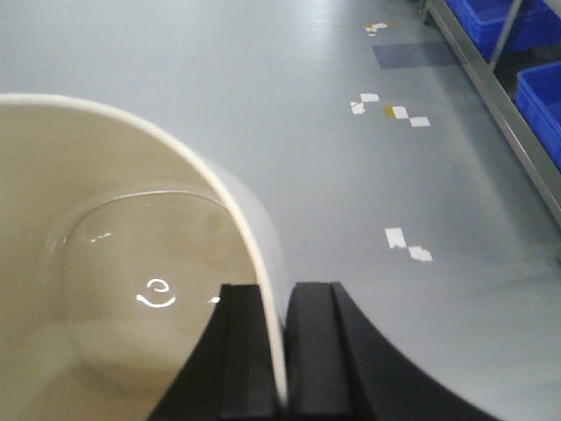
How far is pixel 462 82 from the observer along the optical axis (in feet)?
5.609

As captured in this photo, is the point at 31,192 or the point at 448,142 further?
the point at 448,142

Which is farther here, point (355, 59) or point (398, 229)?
point (355, 59)

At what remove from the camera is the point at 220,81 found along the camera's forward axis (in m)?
1.761

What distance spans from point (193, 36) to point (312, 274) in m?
1.276

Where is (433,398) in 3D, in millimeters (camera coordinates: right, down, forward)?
(24, 31, 68)

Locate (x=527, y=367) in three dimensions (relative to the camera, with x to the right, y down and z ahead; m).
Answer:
(0.597, 0.413, 1.055)

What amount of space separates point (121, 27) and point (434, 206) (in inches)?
62.64

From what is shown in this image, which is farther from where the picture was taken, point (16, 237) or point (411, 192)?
point (411, 192)

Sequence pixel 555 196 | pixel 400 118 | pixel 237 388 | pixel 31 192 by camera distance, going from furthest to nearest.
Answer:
pixel 400 118 → pixel 555 196 → pixel 31 192 → pixel 237 388

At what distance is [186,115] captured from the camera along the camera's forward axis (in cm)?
164.5

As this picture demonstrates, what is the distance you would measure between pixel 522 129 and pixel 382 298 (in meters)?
0.723

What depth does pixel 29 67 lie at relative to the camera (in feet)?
5.944

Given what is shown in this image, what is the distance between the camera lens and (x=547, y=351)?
1076mm

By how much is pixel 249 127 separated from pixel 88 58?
0.831 m

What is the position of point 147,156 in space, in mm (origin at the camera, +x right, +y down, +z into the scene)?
(-46, -14, 151)

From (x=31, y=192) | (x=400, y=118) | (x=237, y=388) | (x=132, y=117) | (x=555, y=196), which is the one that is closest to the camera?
(x=237, y=388)

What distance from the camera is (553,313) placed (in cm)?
113.6

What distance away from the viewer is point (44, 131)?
13.9 centimetres

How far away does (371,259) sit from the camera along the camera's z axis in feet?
4.144

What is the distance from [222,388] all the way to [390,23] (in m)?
2.135

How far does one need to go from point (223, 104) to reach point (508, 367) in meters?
1.255

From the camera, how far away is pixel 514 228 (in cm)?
130.1
